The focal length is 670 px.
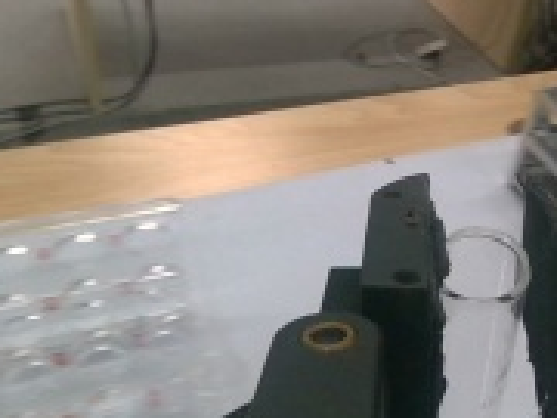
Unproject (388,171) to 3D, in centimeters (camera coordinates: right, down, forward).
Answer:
(7.1, -2.4, 42.4)

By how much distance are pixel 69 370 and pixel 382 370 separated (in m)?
0.174

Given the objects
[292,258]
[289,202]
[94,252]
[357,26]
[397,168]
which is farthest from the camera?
[357,26]

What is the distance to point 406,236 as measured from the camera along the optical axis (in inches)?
3.59

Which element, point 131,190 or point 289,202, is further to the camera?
point 131,190

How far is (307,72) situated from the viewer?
6.129 feet

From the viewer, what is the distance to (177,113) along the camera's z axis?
1676 millimetres

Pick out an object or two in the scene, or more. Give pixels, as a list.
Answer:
- uncapped clear test tube (471, 376)

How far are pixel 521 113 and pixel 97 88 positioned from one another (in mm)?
1307

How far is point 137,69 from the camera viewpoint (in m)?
1.785

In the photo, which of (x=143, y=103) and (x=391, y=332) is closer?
(x=391, y=332)

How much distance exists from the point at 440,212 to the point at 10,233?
0.233m

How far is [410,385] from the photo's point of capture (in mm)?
81

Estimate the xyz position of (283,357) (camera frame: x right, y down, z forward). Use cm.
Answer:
(0.1, 1.6, 7.1)

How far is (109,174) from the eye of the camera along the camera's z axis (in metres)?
0.443

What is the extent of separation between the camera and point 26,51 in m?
1.880

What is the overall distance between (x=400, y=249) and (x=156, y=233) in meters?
0.194

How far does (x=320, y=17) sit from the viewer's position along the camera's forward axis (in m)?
2.149
